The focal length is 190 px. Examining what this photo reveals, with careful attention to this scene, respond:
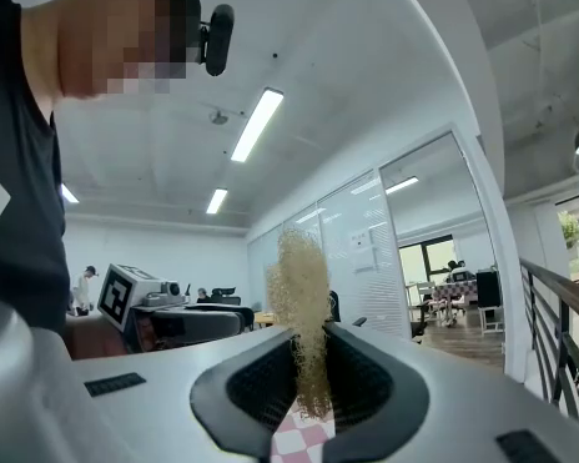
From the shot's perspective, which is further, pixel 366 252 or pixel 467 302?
pixel 467 302

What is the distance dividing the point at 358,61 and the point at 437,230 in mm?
3973

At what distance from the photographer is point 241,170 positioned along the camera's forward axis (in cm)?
377.5

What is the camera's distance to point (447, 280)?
2.497 meters

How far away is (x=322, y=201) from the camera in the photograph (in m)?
2.716

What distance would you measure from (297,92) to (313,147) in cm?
93.2

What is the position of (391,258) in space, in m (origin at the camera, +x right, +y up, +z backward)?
(1.046, -0.293, -1.754)

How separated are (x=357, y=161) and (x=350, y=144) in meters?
0.320

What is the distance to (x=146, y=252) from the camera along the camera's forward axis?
3937mm

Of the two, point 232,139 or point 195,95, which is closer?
point 195,95

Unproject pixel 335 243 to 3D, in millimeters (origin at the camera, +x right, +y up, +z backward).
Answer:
(605, -170, -2446)

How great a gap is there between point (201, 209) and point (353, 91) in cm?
432.2

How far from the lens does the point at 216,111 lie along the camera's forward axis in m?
1.751

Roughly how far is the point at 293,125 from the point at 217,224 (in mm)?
3286

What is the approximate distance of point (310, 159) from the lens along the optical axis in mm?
3018

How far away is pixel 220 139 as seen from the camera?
2.971m

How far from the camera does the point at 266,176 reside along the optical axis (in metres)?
3.992

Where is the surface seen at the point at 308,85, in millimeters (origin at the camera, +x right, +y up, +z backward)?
(205, 1951, -2112)

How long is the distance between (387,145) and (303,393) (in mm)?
2284

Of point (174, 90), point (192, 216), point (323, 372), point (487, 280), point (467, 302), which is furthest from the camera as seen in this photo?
point (192, 216)

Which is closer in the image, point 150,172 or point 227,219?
point 150,172

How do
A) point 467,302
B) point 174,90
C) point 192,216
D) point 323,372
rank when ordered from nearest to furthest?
point 323,372 → point 174,90 → point 467,302 → point 192,216

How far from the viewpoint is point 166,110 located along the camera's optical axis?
231.0 centimetres
